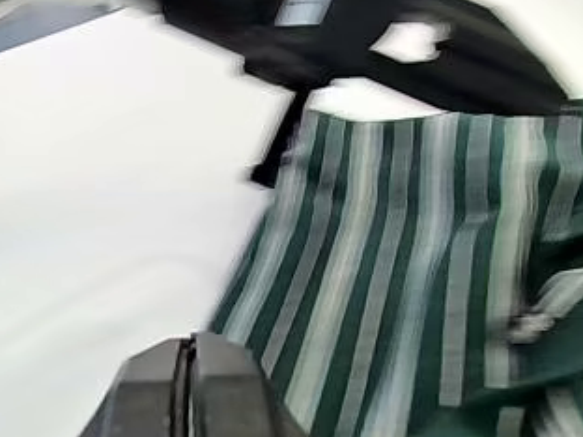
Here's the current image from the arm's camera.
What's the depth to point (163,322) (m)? It's about 0.265 meters away.
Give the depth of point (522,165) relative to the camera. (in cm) Around 30.5 centimeters.
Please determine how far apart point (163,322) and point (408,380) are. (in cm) Best guess: 11.6 centimeters.
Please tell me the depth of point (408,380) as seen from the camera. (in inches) Close to 8.5 inches.
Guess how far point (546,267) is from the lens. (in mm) It's about 252 millimeters away.
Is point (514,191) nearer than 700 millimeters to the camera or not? Yes
